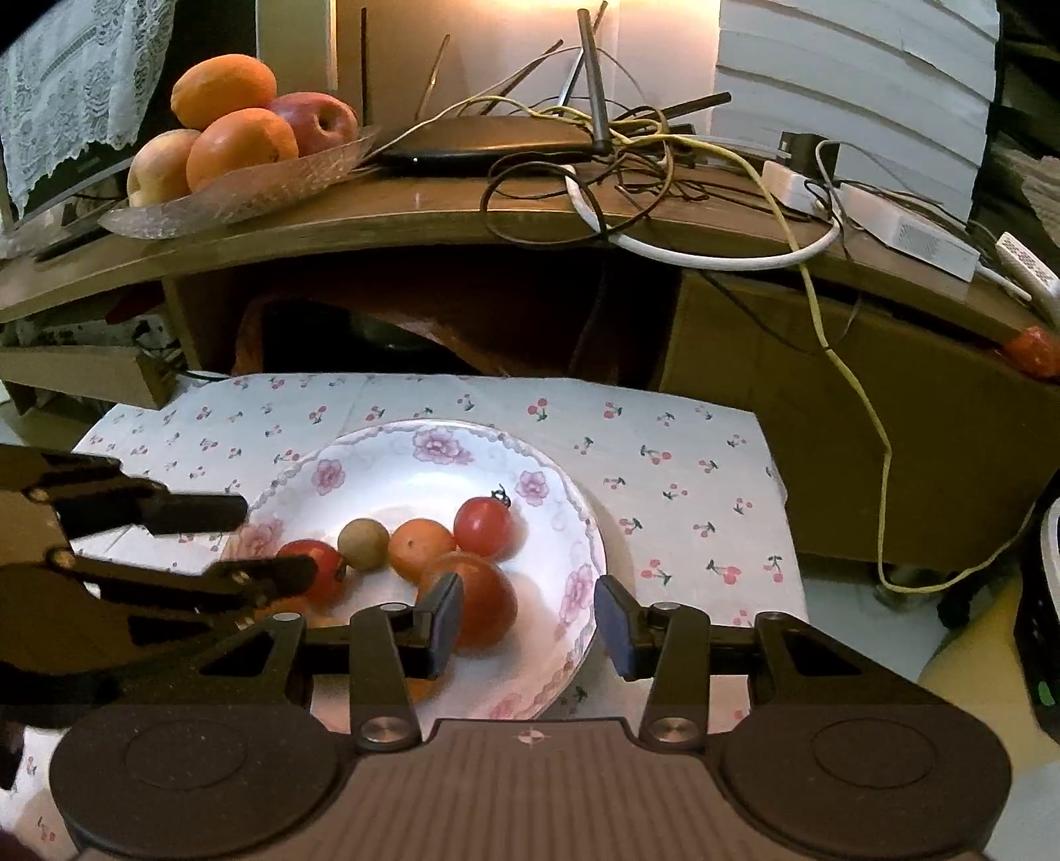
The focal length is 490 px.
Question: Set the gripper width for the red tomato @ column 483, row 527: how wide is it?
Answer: 1.1 inches

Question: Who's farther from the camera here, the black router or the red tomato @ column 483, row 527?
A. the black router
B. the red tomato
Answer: A

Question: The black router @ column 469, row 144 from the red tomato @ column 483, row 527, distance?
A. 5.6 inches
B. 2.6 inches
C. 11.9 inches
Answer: C

